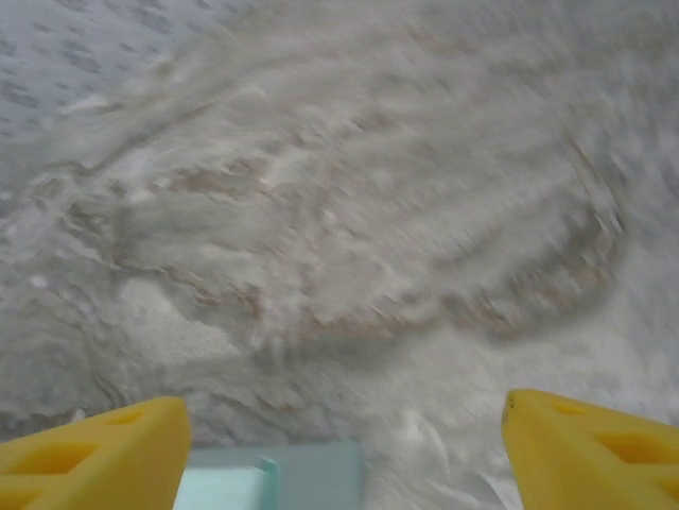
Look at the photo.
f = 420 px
Between the spot at <337, 38> and the spot at <316, 370>, what's the distance?
1) 69 millimeters 2) 144 millimeters 3) 33 millimeters 4) 304 millimeters
4) 304 millimeters
From where the camera sits, does the spot at <597, 468> lie nearer than the spot at <393, 111>?
1) Yes 2) No
1) Yes
Looking at this photo, is the spot at <337, 38> farther from the camera than the spot at <524, 449>?
1) No 2) Yes
2) Yes
Can you tell how far the spot at <316, 370> is from the camera?
1) 69 millimeters 2) 181 millimeters 3) 112 millimeters 4) 293 millimeters
4) 293 millimeters
Range to the spot at <83, 354>?
1) 393 millimeters 2) 196 millimeters
1) 393 millimeters
Depth estimate for the spot at <152, 172>, please.
1) 439 millimeters 2) 262 millimeters
1) 439 millimeters
